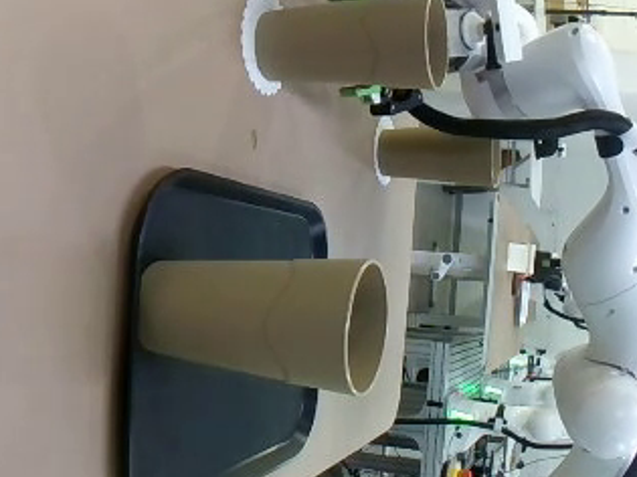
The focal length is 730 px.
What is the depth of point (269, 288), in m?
0.44
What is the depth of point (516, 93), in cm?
70.8
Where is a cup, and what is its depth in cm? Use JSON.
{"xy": [304, 322], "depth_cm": 42.7}
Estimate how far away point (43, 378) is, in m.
0.41
